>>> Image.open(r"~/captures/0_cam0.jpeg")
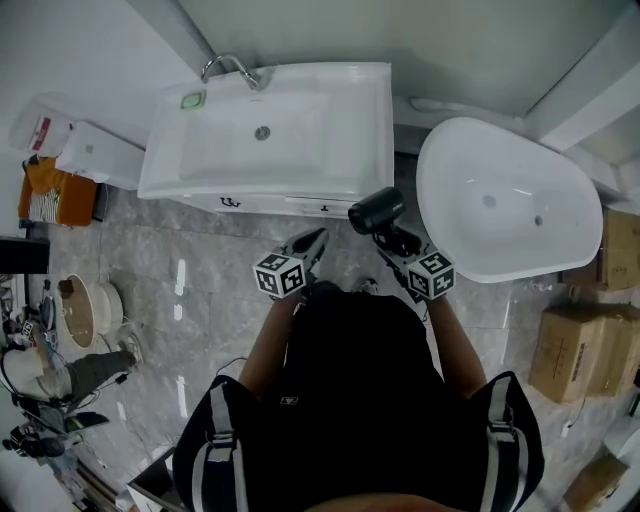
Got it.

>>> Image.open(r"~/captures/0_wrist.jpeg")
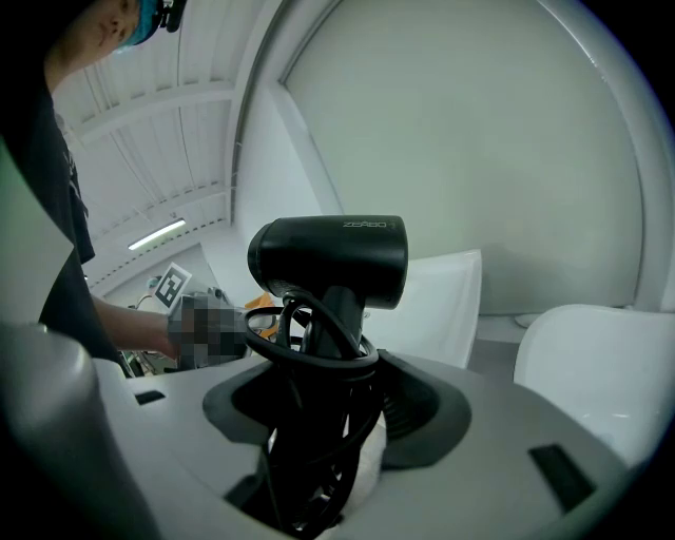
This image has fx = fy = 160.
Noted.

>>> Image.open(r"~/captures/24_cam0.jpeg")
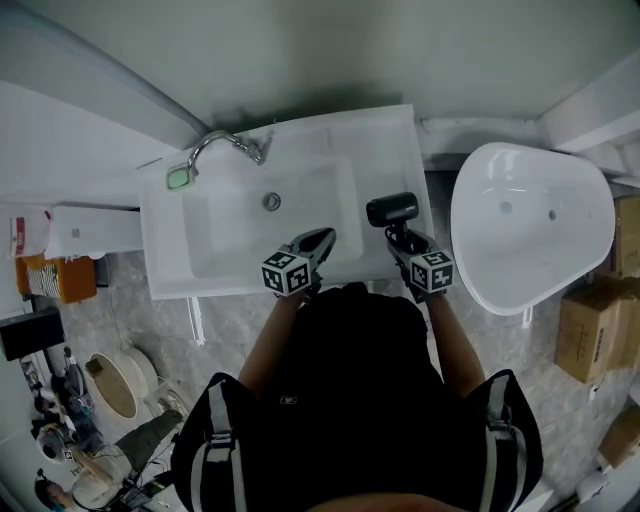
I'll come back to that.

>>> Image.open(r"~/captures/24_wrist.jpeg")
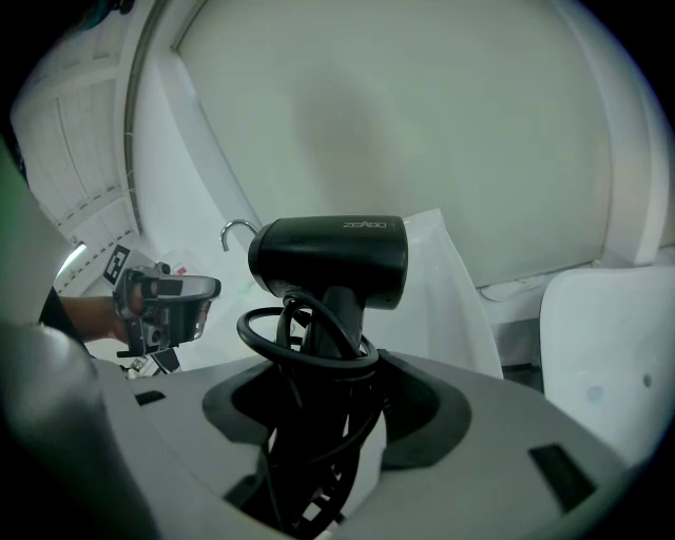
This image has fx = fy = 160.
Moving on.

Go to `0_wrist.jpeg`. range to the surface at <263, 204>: 5 feet
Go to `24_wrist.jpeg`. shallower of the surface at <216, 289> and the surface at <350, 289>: the surface at <350, 289>
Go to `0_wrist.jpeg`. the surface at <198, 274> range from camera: 10 feet
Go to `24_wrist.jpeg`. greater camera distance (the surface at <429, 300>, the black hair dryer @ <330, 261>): the surface at <429, 300>
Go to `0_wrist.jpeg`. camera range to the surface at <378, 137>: 2 feet
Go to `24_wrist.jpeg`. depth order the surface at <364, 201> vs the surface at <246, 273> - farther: the surface at <246, 273>
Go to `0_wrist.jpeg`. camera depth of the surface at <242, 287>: 12 feet
